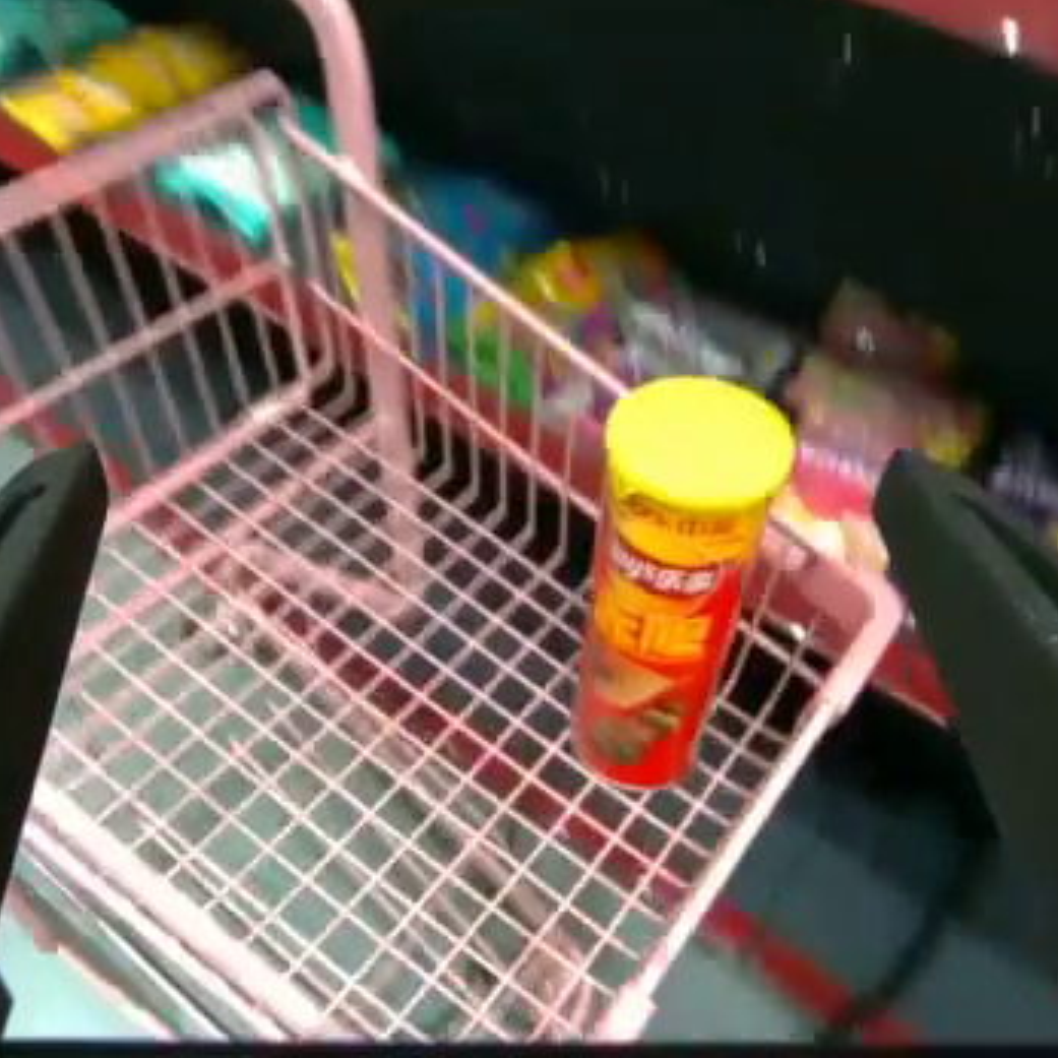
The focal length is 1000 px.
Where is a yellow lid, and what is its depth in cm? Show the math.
Position in the image: (699, 434)
Edge pixels: (608, 421), (791, 467)
Size in pixels = √((791 - 608)² + (467 - 421)²) = 189 px
Real size ≈ 6.7 cm
Distance = focal length · real size / size in pixels = 1000 · 6.7 / 189 = 35.4 cm
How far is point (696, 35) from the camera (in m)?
0.804
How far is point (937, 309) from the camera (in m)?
0.830
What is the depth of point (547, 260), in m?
0.864
